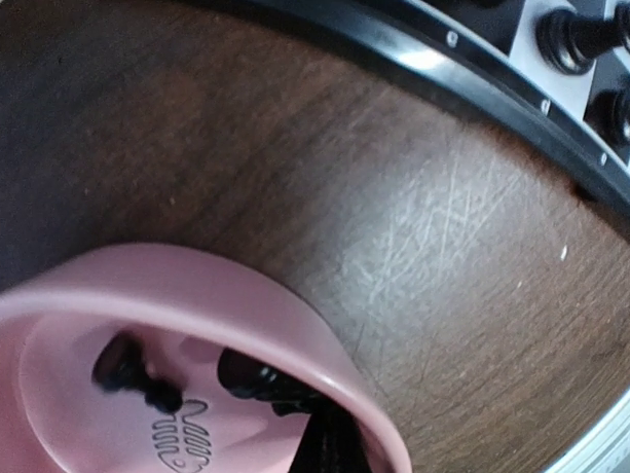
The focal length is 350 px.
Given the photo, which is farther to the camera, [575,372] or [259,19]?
[575,372]

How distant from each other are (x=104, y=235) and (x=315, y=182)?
0.057 metres

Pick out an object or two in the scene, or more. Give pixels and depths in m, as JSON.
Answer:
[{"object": "pink bowl", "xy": [194, 281], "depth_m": 0.064}]

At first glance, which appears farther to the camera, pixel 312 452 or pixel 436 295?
pixel 436 295

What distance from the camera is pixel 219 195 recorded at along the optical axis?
82 millimetres

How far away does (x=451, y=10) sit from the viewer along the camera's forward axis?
0.206 feet

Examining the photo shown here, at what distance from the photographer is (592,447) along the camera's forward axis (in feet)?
0.522

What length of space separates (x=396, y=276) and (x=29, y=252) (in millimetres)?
107

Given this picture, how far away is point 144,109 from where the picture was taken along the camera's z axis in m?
0.074

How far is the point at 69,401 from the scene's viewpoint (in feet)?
0.262

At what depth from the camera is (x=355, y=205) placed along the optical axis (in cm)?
8.8

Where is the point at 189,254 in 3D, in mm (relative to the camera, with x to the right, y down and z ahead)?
(-30, 4, 80)

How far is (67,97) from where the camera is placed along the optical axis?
0.226 feet

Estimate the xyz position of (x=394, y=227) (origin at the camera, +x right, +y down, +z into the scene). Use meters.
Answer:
(0.021, -0.002, 0.092)

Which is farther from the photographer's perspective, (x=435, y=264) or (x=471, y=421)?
(x=471, y=421)

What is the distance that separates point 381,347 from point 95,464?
0.107 meters

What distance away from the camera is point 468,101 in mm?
72

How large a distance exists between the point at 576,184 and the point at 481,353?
0.232 ft
